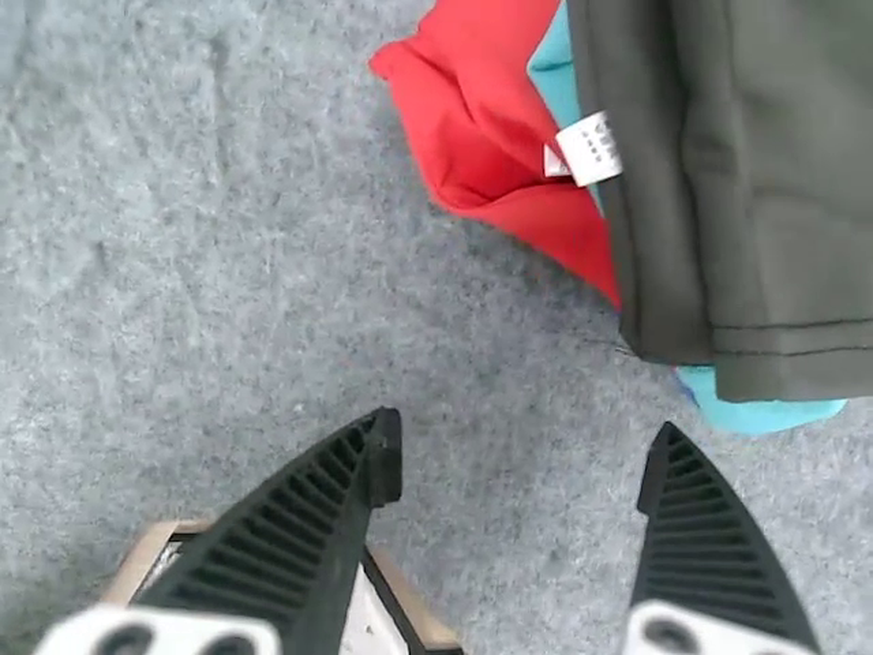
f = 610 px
Tell me the width of the small white label seen at (587, 142) in the real world. -> About 0.5 inches.
What's the distance from my viewpoint to the small white label seen at (587, 142)? -> About 5.8 inches.
